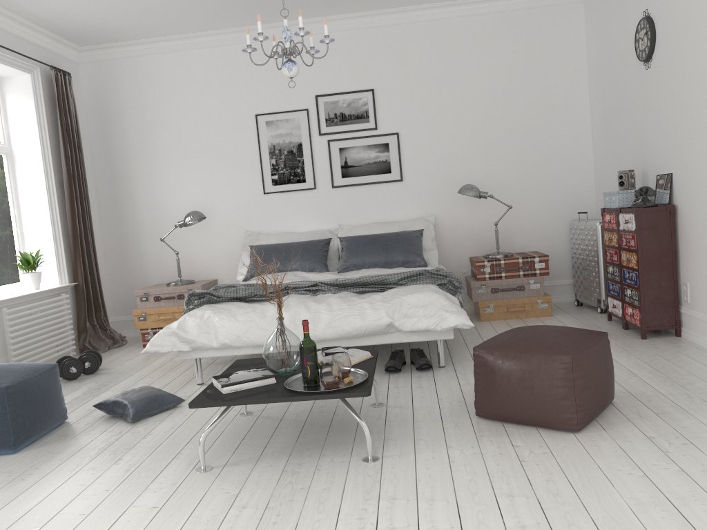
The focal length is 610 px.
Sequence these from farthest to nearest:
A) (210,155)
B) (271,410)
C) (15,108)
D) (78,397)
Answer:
(210,155) → (15,108) → (78,397) → (271,410)

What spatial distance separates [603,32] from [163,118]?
14.1 ft

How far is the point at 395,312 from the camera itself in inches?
156

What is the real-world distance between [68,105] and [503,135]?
423 cm

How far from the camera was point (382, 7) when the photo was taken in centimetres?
592

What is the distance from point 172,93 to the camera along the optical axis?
629cm

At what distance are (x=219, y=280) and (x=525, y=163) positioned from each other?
11.0ft

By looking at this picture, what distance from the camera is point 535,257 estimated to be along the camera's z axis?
545cm

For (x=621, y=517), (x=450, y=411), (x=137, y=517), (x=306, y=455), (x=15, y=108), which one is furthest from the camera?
(x=15, y=108)

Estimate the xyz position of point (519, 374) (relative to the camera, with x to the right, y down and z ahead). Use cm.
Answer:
(77, 51, 284)

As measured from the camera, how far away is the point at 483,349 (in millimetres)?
3007

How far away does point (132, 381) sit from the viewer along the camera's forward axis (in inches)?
178

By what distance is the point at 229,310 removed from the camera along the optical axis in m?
4.20

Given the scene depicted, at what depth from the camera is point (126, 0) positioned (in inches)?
201

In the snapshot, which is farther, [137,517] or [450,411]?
[450,411]

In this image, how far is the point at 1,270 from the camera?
213 inches

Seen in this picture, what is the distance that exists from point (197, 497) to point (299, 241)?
3720 millimetres

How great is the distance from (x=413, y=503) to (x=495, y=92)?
472cm

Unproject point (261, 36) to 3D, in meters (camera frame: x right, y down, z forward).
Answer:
(-0.55, -1.35, 3.63)

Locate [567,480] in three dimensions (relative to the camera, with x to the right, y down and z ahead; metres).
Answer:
(0.81, 0.82, 2.32)

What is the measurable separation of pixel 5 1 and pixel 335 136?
3015 mm

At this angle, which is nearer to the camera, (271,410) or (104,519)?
(104,519)

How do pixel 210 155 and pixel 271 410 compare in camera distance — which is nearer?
pixel 271 410
